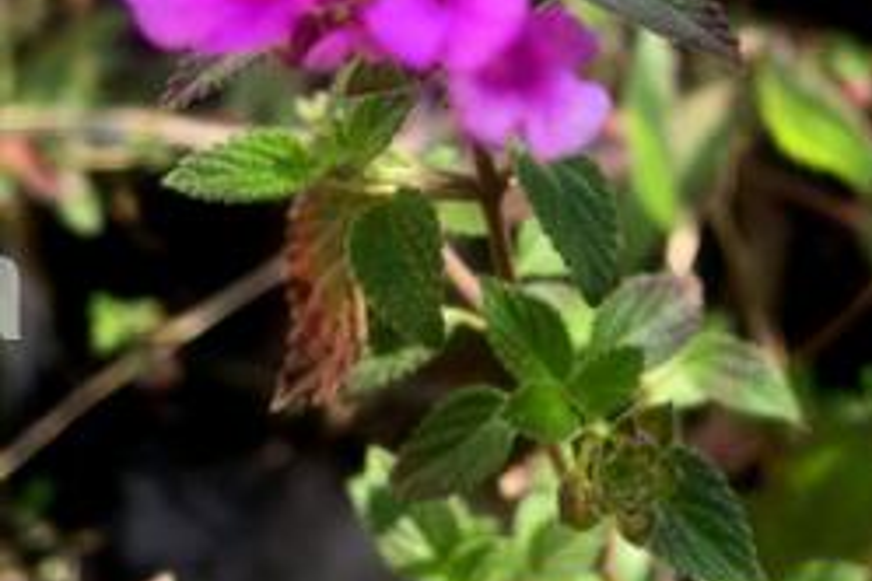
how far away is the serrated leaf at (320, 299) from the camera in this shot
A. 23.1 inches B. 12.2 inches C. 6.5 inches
C. 6.5 inches
